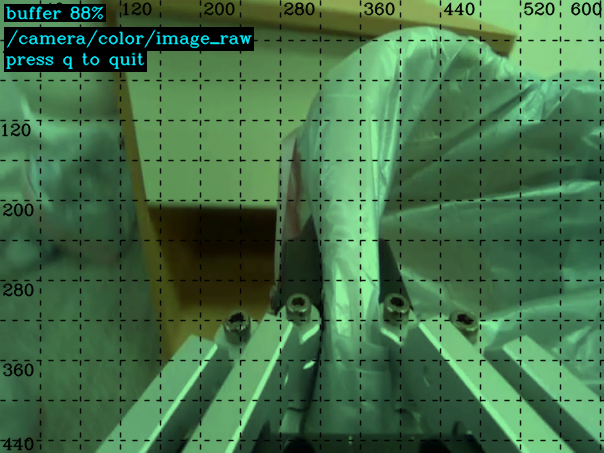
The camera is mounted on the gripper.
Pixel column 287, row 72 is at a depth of 0.29 m.
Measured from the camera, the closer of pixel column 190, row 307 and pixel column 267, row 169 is pixel column 267, row 169.
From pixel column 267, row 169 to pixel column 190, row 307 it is 0.28 m.
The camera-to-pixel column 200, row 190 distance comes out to 0.34 m.
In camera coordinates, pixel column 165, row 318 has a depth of 0.43 m.
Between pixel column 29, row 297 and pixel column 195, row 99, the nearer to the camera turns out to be pixel column 195, row 99.
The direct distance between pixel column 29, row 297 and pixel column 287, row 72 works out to 0.62 m.
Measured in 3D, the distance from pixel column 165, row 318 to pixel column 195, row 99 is 0.25 m.
